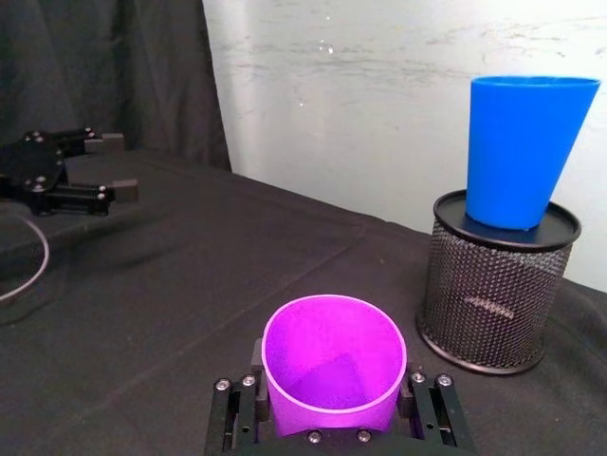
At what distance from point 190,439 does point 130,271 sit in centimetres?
20.9

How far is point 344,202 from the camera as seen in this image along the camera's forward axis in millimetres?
883

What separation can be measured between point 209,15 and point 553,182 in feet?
3.24

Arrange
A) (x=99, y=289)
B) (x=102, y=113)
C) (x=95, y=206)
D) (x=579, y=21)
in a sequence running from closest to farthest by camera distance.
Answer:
(x=95, y=206) < (x=99, y=289) < (x=579, y=21) < (x=102, y=113)

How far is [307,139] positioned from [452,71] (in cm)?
36.5

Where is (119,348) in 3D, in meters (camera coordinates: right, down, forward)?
(-0.137, 0.089, 0.276)

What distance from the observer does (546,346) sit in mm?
264

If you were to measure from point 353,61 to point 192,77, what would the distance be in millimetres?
399

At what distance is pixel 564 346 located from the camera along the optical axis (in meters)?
0.26

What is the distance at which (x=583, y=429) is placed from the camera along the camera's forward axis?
0.681ft

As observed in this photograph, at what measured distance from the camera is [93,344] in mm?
279

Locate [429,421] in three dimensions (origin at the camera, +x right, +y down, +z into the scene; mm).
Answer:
(41, 63, 120)

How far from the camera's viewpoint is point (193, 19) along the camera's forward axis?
0.84 metres

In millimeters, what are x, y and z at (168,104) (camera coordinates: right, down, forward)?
(-326, -299, 901)

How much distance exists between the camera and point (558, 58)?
0.52 meters

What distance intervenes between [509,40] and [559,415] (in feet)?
1.76

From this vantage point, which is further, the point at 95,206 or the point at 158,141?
the point at 158,141

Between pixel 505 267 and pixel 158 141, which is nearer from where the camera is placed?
pixel 505 267

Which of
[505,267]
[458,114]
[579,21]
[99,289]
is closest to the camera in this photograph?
[505,267]

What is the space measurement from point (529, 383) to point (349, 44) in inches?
26.67

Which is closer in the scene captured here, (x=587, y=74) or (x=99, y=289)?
(x=99, y=289)

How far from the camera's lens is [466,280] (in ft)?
0.74

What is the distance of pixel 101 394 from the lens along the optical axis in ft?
0.78
